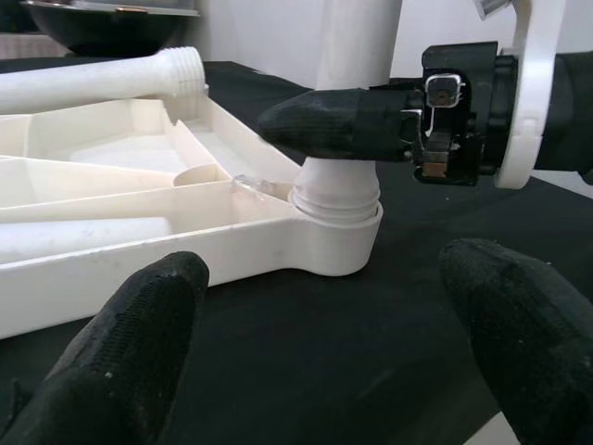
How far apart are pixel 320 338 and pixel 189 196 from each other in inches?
4.35

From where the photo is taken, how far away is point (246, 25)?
825 mm

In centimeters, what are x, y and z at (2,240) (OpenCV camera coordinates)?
(-13.9, 0.9, 17.6)

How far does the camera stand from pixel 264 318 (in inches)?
7.96

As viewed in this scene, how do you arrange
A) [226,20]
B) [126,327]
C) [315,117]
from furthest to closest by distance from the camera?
[226,20], [315,117], [126,327]

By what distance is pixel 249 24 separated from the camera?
2.684ft

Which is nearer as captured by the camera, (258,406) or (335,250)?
(258,406)

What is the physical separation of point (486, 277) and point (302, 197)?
0.502 feet

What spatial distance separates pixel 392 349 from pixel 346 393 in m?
0.037

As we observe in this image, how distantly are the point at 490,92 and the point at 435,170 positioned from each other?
36mm

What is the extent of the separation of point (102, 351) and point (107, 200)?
0.164 metres

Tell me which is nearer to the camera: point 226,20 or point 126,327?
point 126,327

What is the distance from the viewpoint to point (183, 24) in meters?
0.948

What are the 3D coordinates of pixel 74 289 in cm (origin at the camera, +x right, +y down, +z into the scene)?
(-10.4, 3.1, 17.4)

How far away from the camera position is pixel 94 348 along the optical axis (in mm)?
62

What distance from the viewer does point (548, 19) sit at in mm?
140

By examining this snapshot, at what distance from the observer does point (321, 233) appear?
8.84 inches

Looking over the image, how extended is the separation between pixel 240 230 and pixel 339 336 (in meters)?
0.077

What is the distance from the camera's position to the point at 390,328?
0.207 meters

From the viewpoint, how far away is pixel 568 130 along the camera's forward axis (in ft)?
0.479

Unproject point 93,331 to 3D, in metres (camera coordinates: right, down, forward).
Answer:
(-0.036, 0.019, 0.065)

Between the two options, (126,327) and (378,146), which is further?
(378,146)

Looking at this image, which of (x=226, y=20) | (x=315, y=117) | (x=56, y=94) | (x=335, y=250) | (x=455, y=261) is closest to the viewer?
(x=455, y=261)
